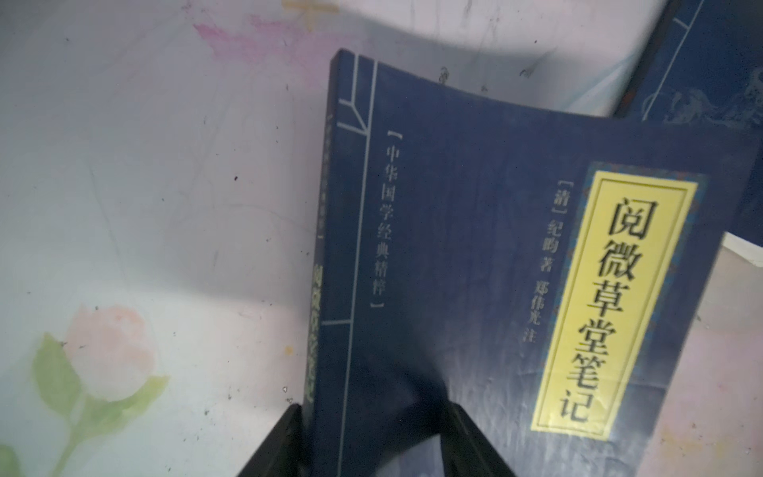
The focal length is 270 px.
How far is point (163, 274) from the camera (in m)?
0.13
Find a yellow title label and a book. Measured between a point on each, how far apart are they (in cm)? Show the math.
Yellow title label: pixel (611, 306), depth ≈ 9.4 cm
Book: pixel (475, 268), depth ≈ 9.3 cm
Difference across the image ≈ 5.1 cm
Depth difference = 9.4 − 9.3 = 0.1 cm
Total distance = √(difference across the image² + depth difference²) = √(5.1² + 0.1²) = 5.1 cm
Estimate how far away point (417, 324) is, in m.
0.09
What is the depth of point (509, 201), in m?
0.09
